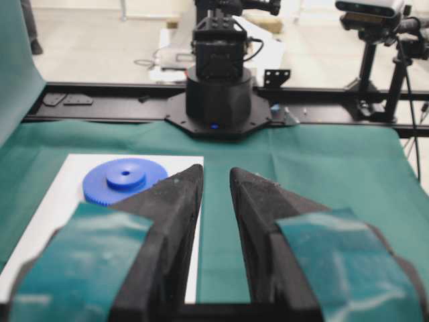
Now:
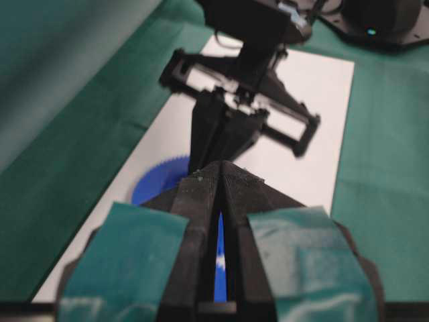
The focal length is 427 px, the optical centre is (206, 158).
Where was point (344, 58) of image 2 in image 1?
[193, 154]
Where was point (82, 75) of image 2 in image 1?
out of view
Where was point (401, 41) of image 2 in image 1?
[240, 130]
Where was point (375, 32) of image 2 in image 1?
[217, 126]
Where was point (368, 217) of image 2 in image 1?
[232, 300]
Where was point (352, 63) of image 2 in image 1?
[202, 157]
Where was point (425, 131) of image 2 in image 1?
hidden
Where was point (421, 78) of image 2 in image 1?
[262, 159]
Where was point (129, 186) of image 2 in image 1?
out of view
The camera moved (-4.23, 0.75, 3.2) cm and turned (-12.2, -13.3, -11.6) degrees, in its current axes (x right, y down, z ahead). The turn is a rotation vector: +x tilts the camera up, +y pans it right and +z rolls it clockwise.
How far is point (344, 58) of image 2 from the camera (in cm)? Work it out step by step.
In image 1: (193, 154)
Lens distortion: small
Corrected for the turn = (193, 154) rotated by (12.2, 13.3, 11.6) degrees = (305, 68)
Disparity in x = 305 - 344 = -39 px
Pixels from centre = 305 - 206 = 99 px
Depth = (focal length * move right - pixels from centre * move ahead) / disparity = (427 * (-4.23) - 99 * 3.2) / (-39) = (-1806.21 - 316.8) / (-39) = -2123.01 / (-39) = 54.4 cm
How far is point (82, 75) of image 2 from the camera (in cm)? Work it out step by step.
In image 1: out of view, so can't triangulate
Depth by eye ≈ 48.6 cm
